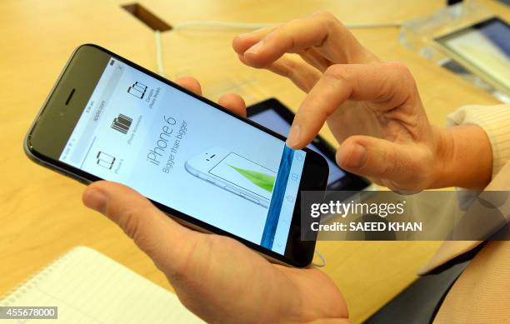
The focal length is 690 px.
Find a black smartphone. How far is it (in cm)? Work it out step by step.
Position in the image: (177, 154)
Opposite edges: (50, 94), (312, 241)
Size in pixels = √((312 - 50)² + (241 - 94)²) = 300 px
Physical size ≈ 13.2 cm
Distance from the camera = focal length × physical size / size in pixels = 690 × 13.2 / 300 = 30.4 cm
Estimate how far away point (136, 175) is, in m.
0.29
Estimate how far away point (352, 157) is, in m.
0.29
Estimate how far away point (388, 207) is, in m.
0.37
